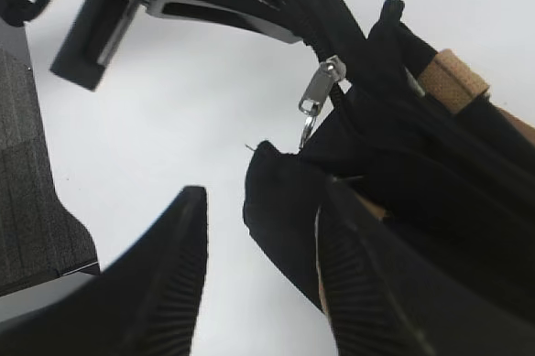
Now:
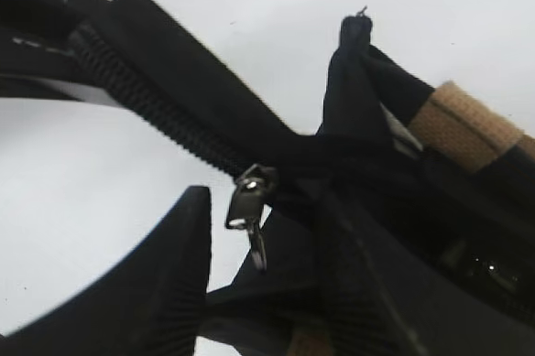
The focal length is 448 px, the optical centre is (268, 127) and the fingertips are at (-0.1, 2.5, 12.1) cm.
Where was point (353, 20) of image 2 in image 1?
[392, 2]
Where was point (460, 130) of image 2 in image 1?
[450, 82]
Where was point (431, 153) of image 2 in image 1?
[430, 98]
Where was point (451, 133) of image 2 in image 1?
[444, 84]
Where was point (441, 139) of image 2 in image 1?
[437, 88]
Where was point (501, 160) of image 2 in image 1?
[473, 102]
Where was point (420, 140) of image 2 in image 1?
[424, 89]
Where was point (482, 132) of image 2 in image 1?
[463, 82]
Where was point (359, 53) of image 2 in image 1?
[393, 24]
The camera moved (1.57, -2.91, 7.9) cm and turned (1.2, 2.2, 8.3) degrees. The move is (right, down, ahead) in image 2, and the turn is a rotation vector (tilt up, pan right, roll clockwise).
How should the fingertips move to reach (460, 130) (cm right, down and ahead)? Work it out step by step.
In image 1: (450, 82)
Lens distortion: small
Corrected for the turn = (450, 82) rotated by (-1.2, -2.2, -8.3) degrees = (422, 68)
Disparity in y = 68 − 130 = -62 px
Pixels from centre = 68 − 127 = -59 px
Depth = (focal length × move down − pixels from centre × move ahead) / disparity = (448 × (-2.91) − (-59) × 7.9) / (-62) = (-1303.68 − (-466.1)) / (-62) = -837.58 / (-62) = 13.5 cm
Right of the camera = (x − centre x) × depth / focal length = (460 − 268) × 13.5 / 448 = 5.8 cm
Down from the camera = (y − centre y) × depth / focal length = (130 − 127) × 13.5 / 448 = 0.1 cm
Offset = (right, down, depth) − fingertips = (5.8, 0.1, 13.5) − (-0.1, 2.5, 12.1) = (5.9, -2.4, 1.4) cm
Between the fingers? no
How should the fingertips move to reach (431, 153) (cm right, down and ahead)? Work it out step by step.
In image 1: (430, 98)
Lens distortion: small
Corrected for the turn = (430, 98) rotated by (-1.2, -2.2, -8.3) degrees = (406, 86)
Disparity in y = 86 − 153 = -67 px
Pixels from centre = 86 − 127 = -41 px
Depth = (focal length × move down − pixels from centre × move ahead) / disparity = (448 × (-2.91) − (-41) × 7.9) / (-67) = (-1303.68 − (-323.9)) / (-67) = -979.78 / (-67) = 14.6 cm
Right of the camera = (x − centre x) × depth / focal length = (431 − 268) × 14.6 / 448 = 5.3 cm
Down from the camera = (y − centre y) × depth / focal length = (153 − 127) × 14.6 / 448 = 0.8 cm
Offset = (right, down, depth) − fingertips = (5.3, 0.8, 14.6) − (-0.1, 2.5, 12.1) = (5.4, -1.7, 2.5) cm
Between the fingers? no
